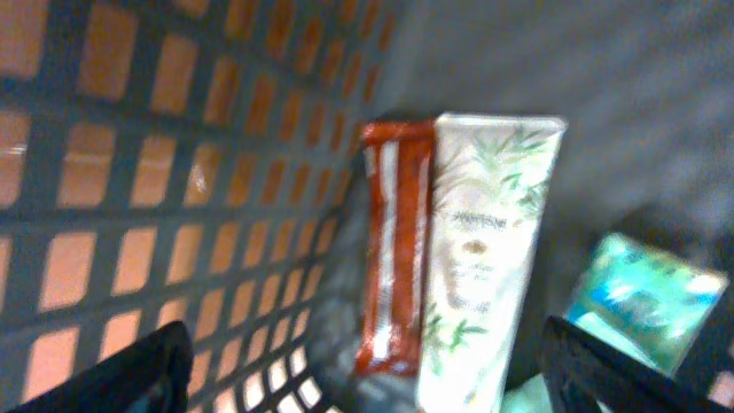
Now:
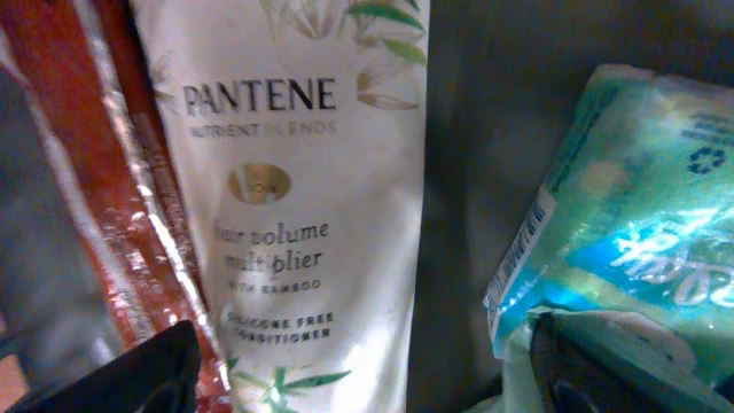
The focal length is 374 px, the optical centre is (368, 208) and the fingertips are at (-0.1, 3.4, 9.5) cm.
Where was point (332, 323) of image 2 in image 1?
[489, 306]
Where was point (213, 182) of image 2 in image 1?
[455, 245]
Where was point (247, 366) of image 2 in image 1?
[449, 319]
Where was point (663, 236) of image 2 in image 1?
[622, 290]
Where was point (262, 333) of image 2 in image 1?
[458, 305]
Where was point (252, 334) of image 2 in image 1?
[454, 304]
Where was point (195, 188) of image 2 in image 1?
[444, 246]
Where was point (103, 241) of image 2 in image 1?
[390, 262]
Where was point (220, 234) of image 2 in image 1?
[453, 263]
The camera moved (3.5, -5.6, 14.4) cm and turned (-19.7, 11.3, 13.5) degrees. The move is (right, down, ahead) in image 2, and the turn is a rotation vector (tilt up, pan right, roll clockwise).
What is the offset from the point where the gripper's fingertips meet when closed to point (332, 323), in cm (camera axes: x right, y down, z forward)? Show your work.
Same point in image 1: (489, 306)
Lens distortion: small
With the camera's turn undone = (489, 306) rotated by (19.7, -11.3, -13.5) degrees = (413, 154)
Parallax in y = 154 - 323 = -169 px
Pixels from centre = 154 - 208 = -54 px
Depth = (focal length * move down - pixels from centre * move ahead) / parallax = (374 * (-5.6) - (-54) * 14.4) / (-169) = (-2094.4 - (-777.6)) / (-169) = -1316.8 / (-169) = 7.8 cm
Right of the camera = (x - centre x) * depth / focal length = (332 - 368) * 7.8 / 374 = -0.8 cm
Down from the camera = (y - centre y) * depth / focal length = (323 - 208) * 7.8 / 374 = 2.4 cm
Offset = (right, down, depth) - fingertips = (-0.8, 2.4, 7.8) - (-0.1, 3.4, 9.5) = (-0.7, -1.0, -1.7) cm
Between the fingers? maybe
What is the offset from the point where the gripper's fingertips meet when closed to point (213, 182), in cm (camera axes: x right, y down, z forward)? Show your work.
Same point in image 1: (455, 245)
Lens distortion: small
With the camera's turn undone = (455, 245) rotated by (19.7, -11.3, -13.5) degrees = (372, 103)
Parallax in x = 372 - 213 = 159 px
Pixels from centre = 372 - 368 = 4 px
Depth = (focal length * move right - pixels from centre * move ahead) / parallax = (374 * 3.5 - 4 * 14.4) / 159 = (1309 - 57.6) / 159 = 1251.4 / 159 = 7.9 cm
Right of the camera = (x - centre x) * depth / focal length = (213 - 368) * 7.9 / 374 = -3.3 cm
Down from the camera = (y - centre y) * depth / focal length = (182 - 208) * 7.9 / 374 = -0.5 cm
Offset = (right, down, depth) - fingertips = (-3.3, -0.5, 7.9) - (-0.1, 3.4, 9.5) = (-3.2, -3.9, -1.6) cm
Between the fingers? no
